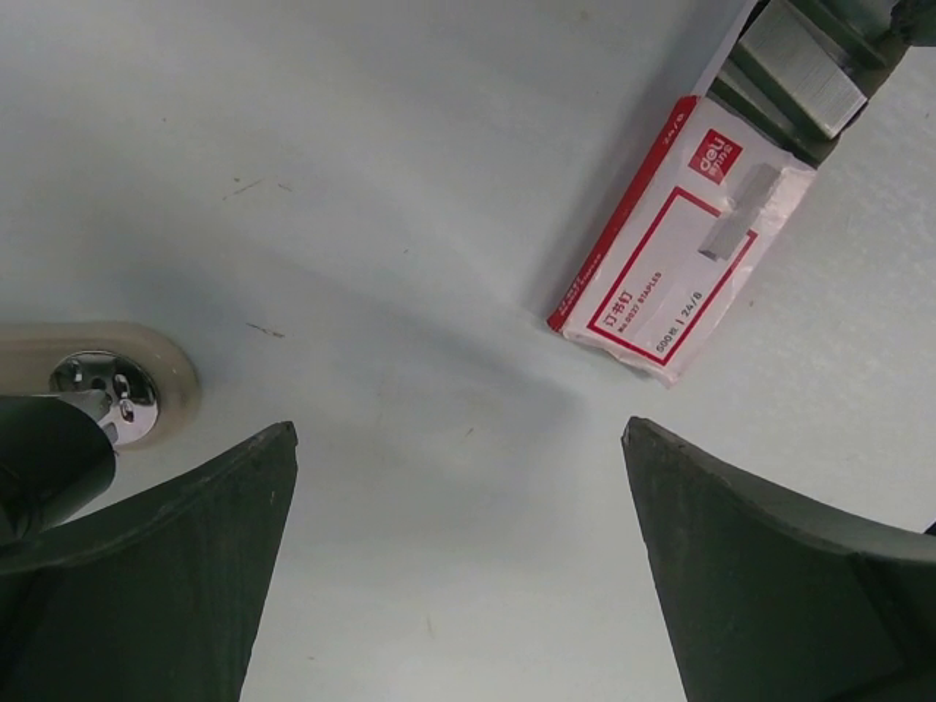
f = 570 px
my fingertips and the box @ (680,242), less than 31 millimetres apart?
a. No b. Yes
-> a
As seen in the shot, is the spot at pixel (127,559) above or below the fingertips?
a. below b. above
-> a
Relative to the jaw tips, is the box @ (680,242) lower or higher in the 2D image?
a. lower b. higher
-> b
